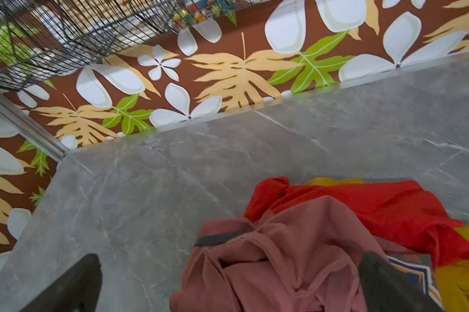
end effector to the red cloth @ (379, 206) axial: 0.19 metres.
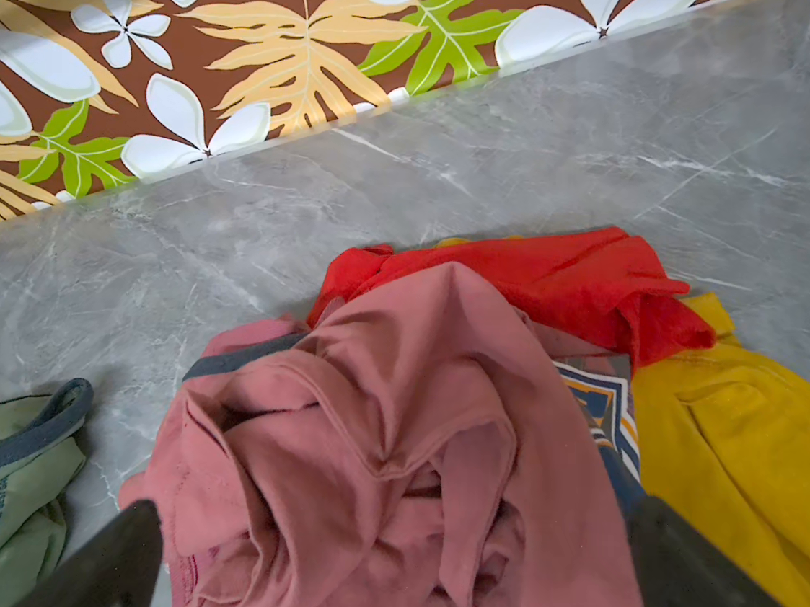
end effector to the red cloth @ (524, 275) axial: 0.22 metres.
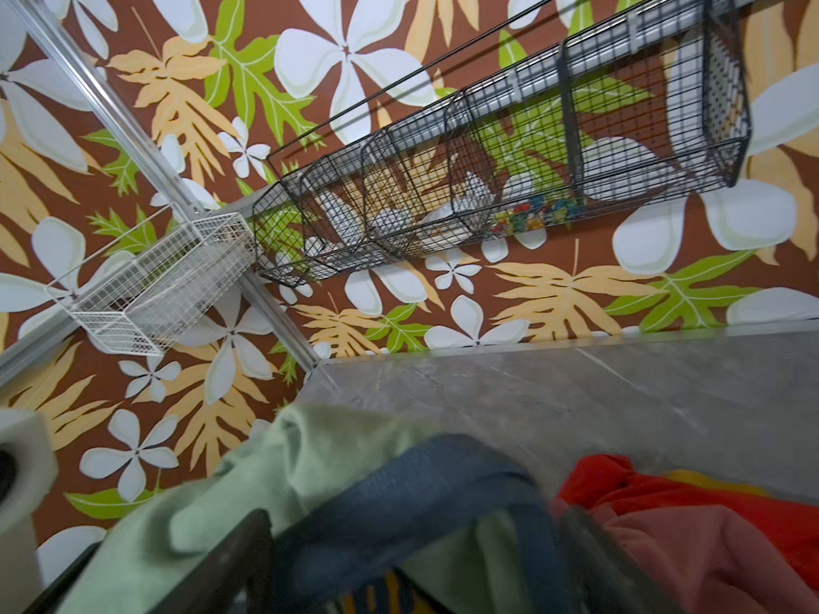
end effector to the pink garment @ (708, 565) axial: 0.08 metres.
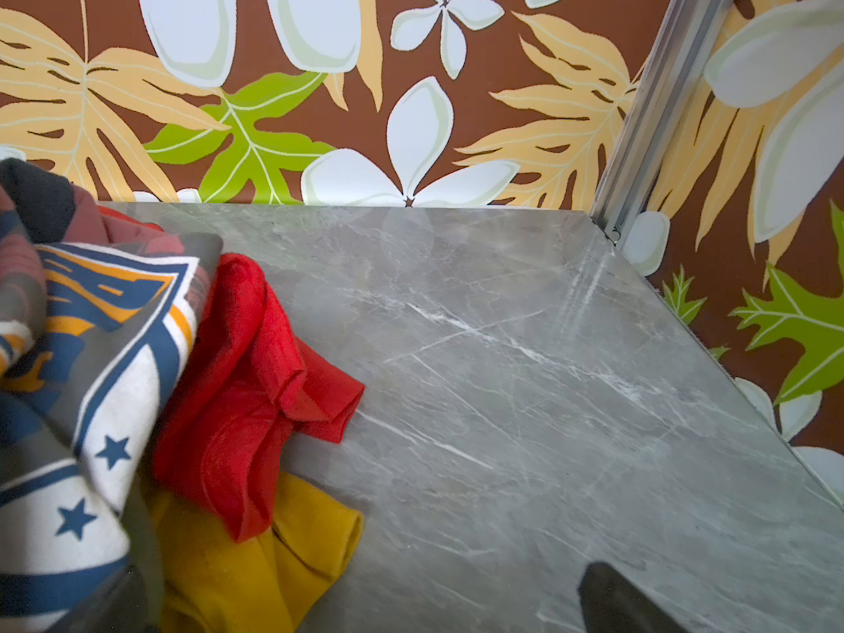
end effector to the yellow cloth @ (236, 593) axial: 0.03 metres.
